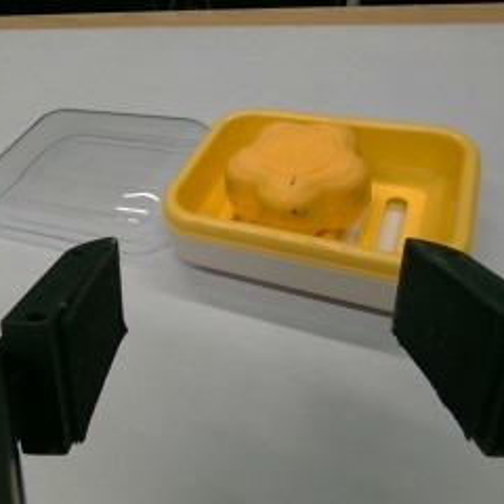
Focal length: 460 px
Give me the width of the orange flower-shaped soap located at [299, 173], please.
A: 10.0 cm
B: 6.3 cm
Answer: B: 6.3 cm
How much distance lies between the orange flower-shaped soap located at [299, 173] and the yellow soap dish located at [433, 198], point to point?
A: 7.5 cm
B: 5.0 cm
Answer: A: 7.5 cm
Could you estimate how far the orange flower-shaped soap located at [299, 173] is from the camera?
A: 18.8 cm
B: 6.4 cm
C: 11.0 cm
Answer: A: 18.8 cm
